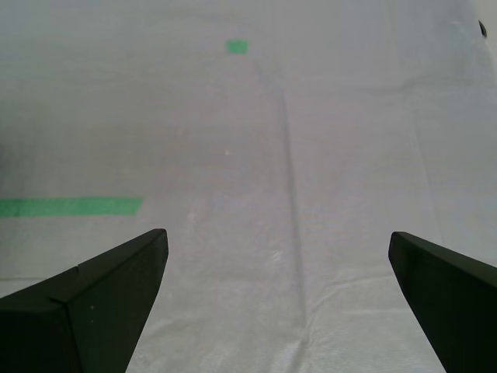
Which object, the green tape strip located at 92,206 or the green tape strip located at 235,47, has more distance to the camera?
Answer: the green tape strip located at 235,47
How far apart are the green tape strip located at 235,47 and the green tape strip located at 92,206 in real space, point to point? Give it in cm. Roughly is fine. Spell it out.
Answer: twenty-six centimetres
